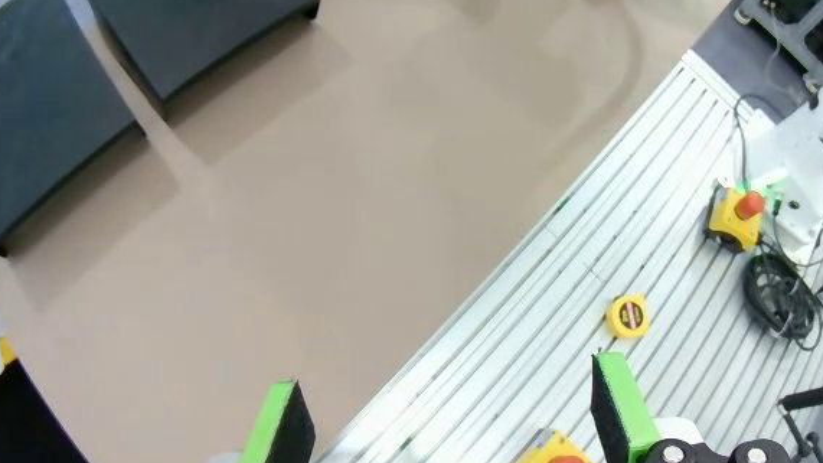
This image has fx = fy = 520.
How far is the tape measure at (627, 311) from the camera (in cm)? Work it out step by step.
Actual size ≈ 6.0 cm
Endpoints: (627, 294), (627, 338)
Size in the image = 338 - 294 = 44 px
Depth = focal length * actual size / size in the image = 520 * 6.0 / 44 = 70.9 cm
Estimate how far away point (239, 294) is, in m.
0.486
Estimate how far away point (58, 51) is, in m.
0.432
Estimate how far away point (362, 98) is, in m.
0.585
